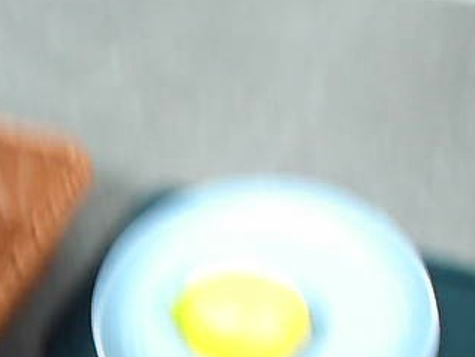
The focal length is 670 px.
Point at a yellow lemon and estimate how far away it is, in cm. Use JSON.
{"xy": [241, 320], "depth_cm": 35.0}
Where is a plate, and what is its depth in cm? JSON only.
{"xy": [301, 233], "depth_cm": 44.2}
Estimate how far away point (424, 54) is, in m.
0.594
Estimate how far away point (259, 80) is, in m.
0.576
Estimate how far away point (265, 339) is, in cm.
35.1
